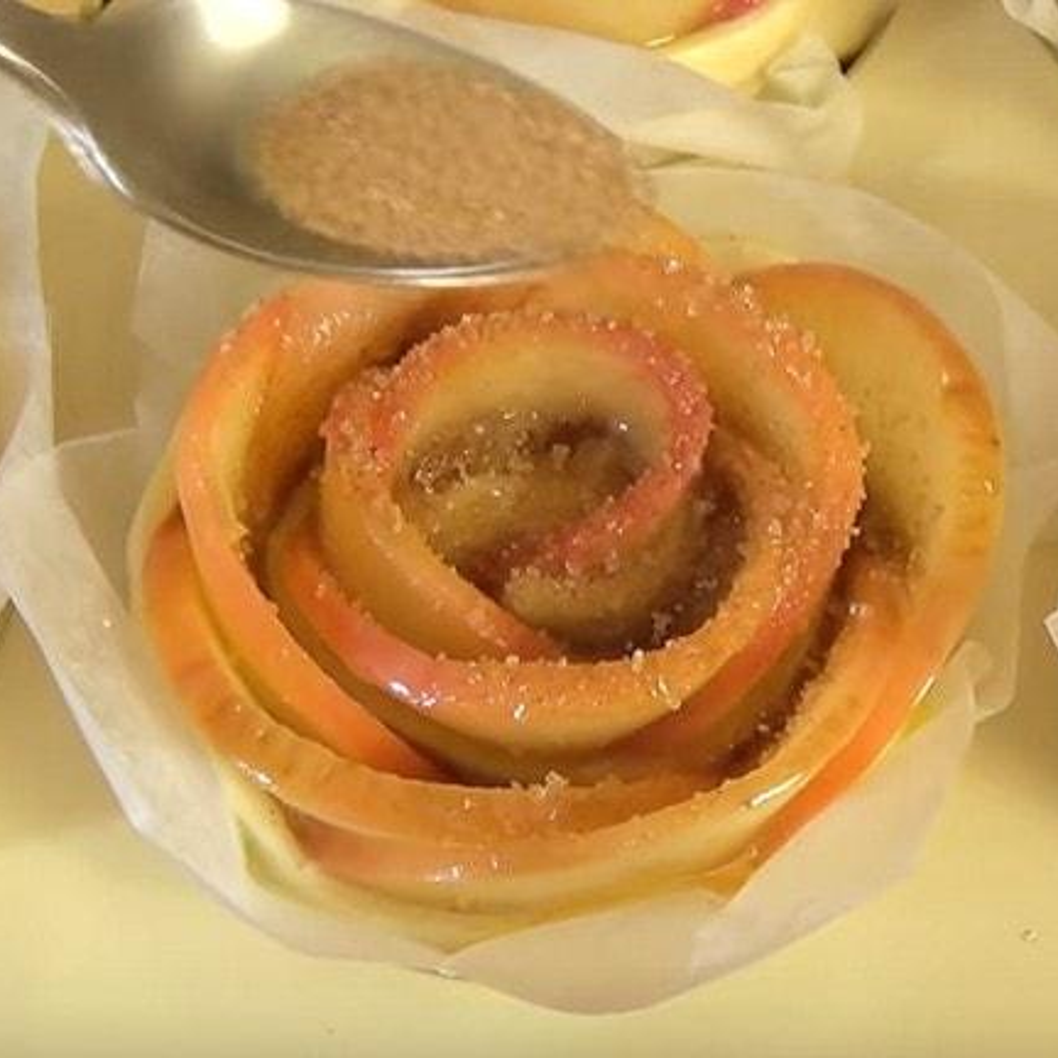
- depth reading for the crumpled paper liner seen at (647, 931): 296 millimetres
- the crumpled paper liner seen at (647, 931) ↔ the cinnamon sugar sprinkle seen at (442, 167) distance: 72 millimetres
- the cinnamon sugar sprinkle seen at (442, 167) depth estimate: 316 millimetres
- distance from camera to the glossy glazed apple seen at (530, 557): 313 millimetres
